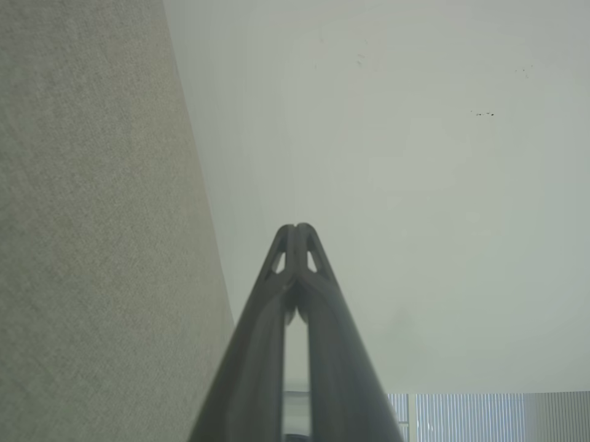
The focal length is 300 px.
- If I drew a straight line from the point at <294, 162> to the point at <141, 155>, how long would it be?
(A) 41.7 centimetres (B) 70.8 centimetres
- A
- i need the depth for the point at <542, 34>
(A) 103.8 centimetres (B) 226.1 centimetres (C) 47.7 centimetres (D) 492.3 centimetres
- C
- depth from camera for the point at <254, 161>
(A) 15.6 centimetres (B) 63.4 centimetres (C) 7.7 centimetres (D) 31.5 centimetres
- B
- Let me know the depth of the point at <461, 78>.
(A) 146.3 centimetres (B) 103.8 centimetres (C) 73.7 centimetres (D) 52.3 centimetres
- D
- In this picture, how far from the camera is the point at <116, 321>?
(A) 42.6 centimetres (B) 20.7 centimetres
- B
